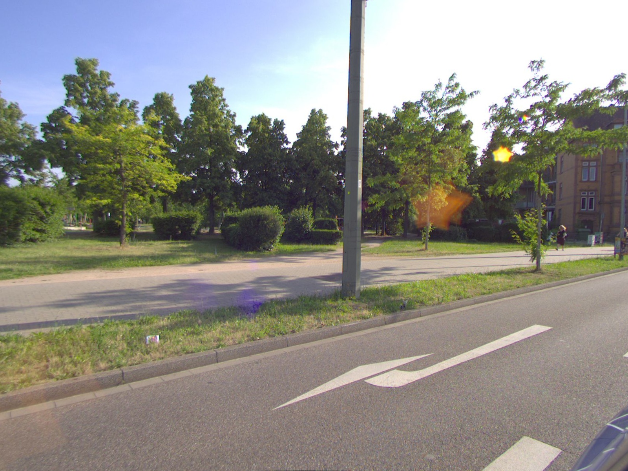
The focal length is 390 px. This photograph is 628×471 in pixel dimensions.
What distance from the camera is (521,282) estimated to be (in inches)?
409

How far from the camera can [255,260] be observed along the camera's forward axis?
1426 cm

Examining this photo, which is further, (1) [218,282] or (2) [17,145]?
(2) [17,145]

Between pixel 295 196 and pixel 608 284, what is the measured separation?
3371 centimetres

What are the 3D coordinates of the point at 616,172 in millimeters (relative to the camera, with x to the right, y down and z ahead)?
(37167, -7510, 48697)

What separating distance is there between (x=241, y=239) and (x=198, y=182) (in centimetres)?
1411

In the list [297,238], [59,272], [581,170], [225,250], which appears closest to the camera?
[59,272]

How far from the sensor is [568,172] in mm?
54771

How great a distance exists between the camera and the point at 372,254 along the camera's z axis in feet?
61.2

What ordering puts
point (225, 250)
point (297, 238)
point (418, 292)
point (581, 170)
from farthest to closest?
point (581, 170) > point (297, 238) > point (225, 250) > point (418, 292)

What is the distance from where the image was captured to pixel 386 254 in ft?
60.8

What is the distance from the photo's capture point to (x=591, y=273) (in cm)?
1375

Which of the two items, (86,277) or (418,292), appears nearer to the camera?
(418,292)

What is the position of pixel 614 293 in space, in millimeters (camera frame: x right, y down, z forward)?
(7372, 1369, 9721)

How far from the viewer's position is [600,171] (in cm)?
4996

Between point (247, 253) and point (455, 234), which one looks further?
point (455, 234)

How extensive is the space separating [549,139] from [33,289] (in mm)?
14336

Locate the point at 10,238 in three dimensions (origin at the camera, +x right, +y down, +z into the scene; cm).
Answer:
(-1364, 11, 1721)

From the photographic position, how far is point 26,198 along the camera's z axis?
19.3 metres

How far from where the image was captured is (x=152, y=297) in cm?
722

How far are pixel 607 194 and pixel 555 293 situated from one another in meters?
50.6

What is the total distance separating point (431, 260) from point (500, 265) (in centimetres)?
249

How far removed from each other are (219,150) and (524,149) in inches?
1060
